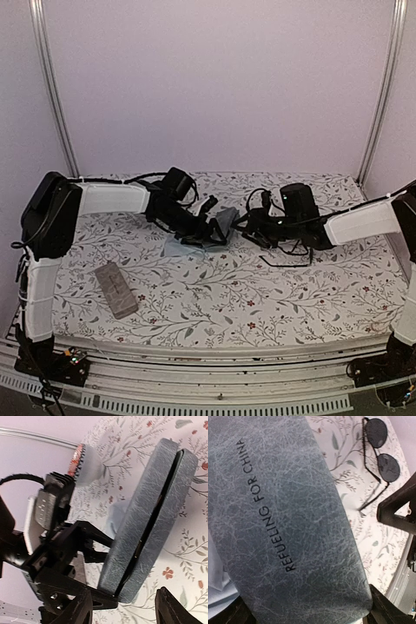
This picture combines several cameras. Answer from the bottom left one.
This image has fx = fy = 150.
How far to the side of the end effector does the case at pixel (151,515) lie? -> To line the gripper up with the case at pixel (151,515), it needs to move 1 inch to the right.
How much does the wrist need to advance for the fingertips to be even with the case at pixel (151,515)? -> The remaining forward travel before the fingers are even with the case at pixel (151,515) is 2 inches.
